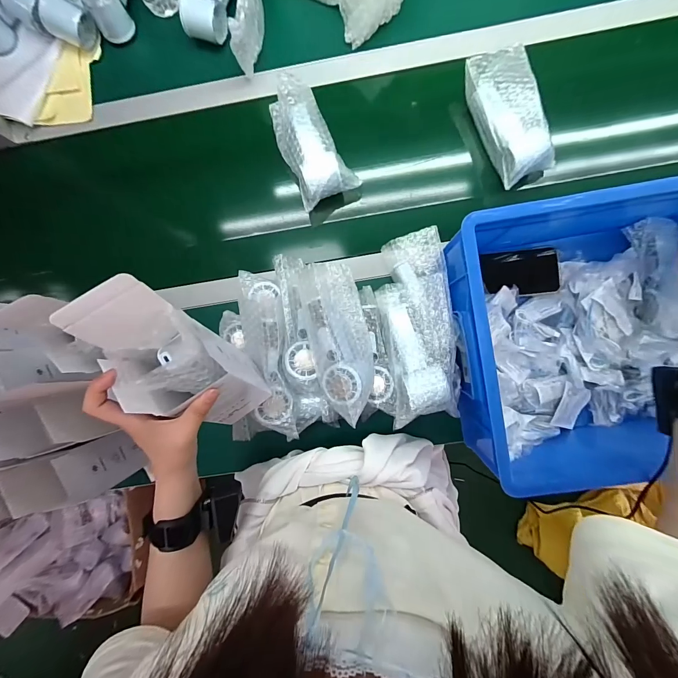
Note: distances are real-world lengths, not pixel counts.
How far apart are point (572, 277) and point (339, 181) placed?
15.67 inches

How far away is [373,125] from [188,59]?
38.4cm

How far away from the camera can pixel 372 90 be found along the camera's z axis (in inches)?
26.35

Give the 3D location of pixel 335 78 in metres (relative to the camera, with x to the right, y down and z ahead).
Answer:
(-0.006, -0.442, 0.549)

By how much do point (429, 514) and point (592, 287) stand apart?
0.411m

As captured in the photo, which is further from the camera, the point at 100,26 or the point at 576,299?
the point at 100,26

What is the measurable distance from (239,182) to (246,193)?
0.124ft

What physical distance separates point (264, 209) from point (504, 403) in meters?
0.947

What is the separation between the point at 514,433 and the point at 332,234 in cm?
94.0

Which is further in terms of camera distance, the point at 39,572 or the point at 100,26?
the point at 39,572

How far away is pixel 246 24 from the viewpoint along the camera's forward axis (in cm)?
47.9

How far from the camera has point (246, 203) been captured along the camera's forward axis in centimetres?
107.1

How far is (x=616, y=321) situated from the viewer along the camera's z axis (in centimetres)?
48.0

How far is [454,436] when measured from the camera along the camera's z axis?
0.581 meters

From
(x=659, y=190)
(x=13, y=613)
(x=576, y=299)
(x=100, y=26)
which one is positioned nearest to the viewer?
(x=659, y=190)

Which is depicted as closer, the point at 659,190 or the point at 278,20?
the point at 659,190

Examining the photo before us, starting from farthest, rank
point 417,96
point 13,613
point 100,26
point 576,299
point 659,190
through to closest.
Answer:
point 13,613 → point 417,96 → point 100,26 → point 576,299 → point 659,190

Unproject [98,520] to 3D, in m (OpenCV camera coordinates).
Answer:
(-0.716, 0.542, 0.963)

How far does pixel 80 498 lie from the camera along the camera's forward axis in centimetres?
40.8

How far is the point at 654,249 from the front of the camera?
482 mm

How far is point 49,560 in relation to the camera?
954 millimetres

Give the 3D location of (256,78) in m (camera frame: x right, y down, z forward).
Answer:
(-0.146, -0.462, 0.574)

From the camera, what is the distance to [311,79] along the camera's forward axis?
537 millimetres
